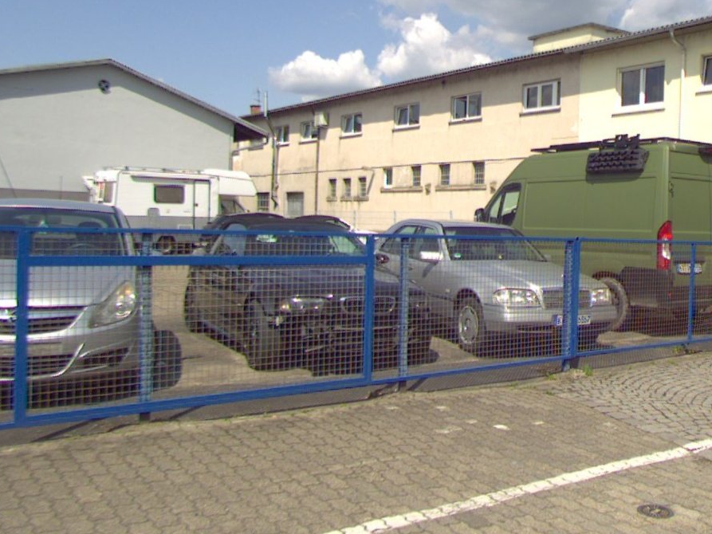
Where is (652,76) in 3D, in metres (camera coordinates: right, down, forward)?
(10.61, -6.58, 26.92)

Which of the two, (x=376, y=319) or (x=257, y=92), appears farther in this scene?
(x=257, y=92)

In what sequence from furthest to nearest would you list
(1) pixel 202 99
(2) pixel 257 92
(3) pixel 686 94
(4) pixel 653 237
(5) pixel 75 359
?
(2) pixel 257 92 → (1) pixel 202 99 → (3) pixel 686 94 → (4) pixel 653 237 → (5) pixel 75 359

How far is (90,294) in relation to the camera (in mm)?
6095

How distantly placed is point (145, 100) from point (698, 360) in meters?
29.8

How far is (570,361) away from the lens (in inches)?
316

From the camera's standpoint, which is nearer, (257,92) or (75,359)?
(75,359)

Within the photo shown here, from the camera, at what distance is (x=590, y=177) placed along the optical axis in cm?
1075

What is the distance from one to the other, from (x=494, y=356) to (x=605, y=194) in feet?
11.3

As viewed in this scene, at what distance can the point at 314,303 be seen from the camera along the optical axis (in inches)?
280

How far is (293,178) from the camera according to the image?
143 feet

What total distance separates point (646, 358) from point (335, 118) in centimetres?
3268

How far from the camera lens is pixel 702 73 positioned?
21460 mm

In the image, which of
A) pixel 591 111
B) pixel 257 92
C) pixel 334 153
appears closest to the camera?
pixel 591 111

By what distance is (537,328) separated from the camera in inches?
283

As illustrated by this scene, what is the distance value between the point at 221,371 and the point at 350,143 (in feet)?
104

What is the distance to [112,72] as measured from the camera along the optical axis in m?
33.5

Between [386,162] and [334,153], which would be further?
[334,153]

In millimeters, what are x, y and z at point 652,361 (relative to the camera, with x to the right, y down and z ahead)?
(3126, 974, 8026)

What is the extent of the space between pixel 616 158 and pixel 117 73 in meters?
27.4

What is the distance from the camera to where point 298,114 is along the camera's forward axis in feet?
141

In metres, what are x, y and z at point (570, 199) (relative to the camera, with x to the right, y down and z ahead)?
(3.09, -0.93, 11.07)

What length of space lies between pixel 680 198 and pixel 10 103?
28.3 meters
